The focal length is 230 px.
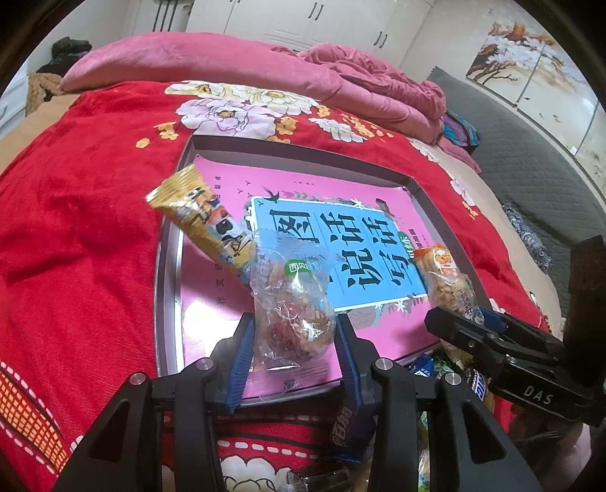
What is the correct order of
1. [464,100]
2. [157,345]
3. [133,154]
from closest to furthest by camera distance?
[157,345] → [133,154] → [464,100]

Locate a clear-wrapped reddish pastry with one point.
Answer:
[299, 326]

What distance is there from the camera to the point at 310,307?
108 mm

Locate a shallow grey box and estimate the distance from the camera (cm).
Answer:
[167,273], 12.0 cm

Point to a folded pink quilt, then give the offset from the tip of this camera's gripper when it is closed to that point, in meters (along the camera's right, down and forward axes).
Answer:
(360, 83), offset (0.186, -0.564, 0.408)

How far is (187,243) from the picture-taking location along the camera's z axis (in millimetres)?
153

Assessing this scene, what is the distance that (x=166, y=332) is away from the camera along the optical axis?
10.2cm

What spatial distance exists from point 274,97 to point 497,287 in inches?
21.35

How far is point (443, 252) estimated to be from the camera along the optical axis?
0.216 metres

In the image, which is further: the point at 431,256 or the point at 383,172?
the point at 383,172

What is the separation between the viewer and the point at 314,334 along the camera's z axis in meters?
0.104

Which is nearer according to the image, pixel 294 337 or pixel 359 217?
pixel 294 337

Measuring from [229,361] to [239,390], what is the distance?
0.012 metres

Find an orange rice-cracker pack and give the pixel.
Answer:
(441, 273)

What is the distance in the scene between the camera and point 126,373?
0.089 metres

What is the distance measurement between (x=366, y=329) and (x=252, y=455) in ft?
0.382

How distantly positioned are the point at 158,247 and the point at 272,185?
13.9 cm

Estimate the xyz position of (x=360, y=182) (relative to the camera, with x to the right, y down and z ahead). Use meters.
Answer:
(0.081, -0.101, 0.287)

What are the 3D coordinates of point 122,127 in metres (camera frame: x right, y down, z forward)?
(-0.231, -0.174, 0.203)

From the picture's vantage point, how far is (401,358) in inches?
6.27

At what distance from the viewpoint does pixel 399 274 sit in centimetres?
21.0

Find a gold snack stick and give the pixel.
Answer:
(205, 220)
